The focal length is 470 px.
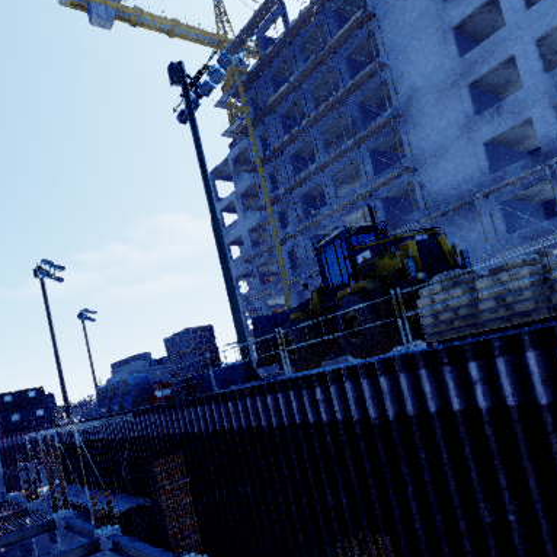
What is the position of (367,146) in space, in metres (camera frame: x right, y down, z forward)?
(6.65, -9.93, 39.88)

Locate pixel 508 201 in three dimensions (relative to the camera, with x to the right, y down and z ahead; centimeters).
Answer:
(1521, -473, 3466)

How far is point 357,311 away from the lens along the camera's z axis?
13.4 meters

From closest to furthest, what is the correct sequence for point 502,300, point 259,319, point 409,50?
point 502,300 → point 259,319 → point 409,50

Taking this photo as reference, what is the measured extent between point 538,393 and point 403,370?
8.30ft

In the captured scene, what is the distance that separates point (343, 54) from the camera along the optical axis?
41.4 metres

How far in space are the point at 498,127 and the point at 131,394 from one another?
27751 mm

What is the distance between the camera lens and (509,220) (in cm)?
3399

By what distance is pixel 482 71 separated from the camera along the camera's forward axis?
33515 millimetres

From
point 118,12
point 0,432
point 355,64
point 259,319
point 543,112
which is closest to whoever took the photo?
point 259,319

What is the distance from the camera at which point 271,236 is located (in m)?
48.0

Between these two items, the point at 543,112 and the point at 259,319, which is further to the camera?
the point at 543,112

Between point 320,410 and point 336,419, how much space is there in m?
0.54

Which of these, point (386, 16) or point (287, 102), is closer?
point (386, 16)

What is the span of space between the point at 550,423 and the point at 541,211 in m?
34.2

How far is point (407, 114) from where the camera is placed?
37270 mm

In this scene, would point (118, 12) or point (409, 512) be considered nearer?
point (409, 512)

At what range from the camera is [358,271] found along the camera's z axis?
49.1 feet

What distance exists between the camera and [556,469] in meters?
7.93

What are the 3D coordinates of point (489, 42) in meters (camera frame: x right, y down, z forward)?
(12.69, -14.05, 33.21)

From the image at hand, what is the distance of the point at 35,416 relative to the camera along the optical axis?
5227 centimetres

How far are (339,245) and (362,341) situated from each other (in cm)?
472

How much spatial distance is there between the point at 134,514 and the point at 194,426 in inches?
338
